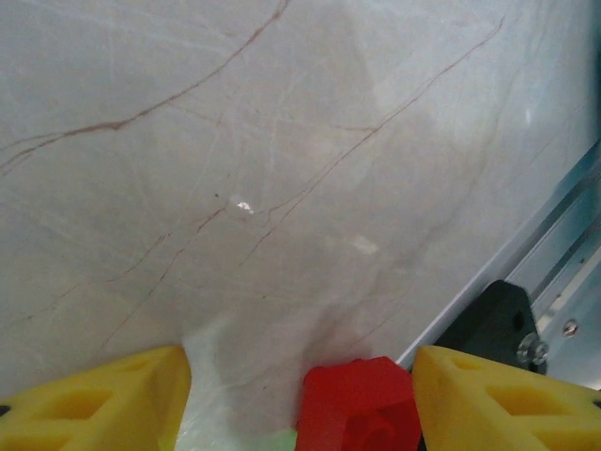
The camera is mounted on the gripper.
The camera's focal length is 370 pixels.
Depth reading at the red brick at pixel (357, 405)?
(A) 6.1 centimetres
(B) 15.2 centimetres
(C) 3.9 centimetres
(D) 9.7 centimetres
(D) 9.7 centimetres
Looking at this photo, what's the depth of pixel (301, 179)?
(A) 5.9 centimetres
(B) 9.7 centimetres
(B) 9.7 centimetres
What is the direct line distance between the red brick at pixel (357, 405) and pixel (250, 213)?
(A) 4.0 centimetres
(B) 2.0 centimetres
(C) 2.8 centimetres
(D) 5.8 centimetres
(D) 5.8 centimetres
If you stretched a string from pixel (235, 244) straight to pixel (174, 409), how long would it be?
(A) 2.4 centimetres
(B) 4.0 centimetres
(C) 1.4 centimetres
(D) 0.8 centimetres
(B) 4.0 centimetres
Has pixel (174, 409) got more than 5 centimetres of space between it and the camera?
(A) No
(B) Yes
(B) Yes
